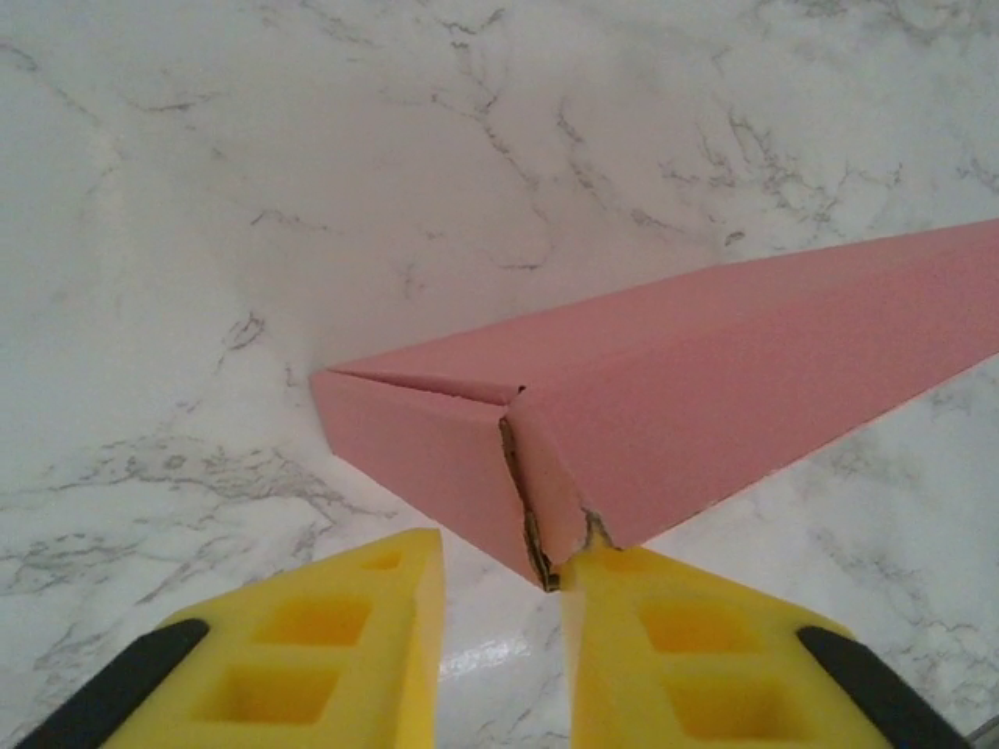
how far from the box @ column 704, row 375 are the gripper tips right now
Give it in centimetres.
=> Around 4.4 cm, I'd say.
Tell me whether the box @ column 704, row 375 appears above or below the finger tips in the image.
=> The box @ column 704, row 375 appears above the finger tips in the image.
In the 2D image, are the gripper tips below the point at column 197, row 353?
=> Yes.
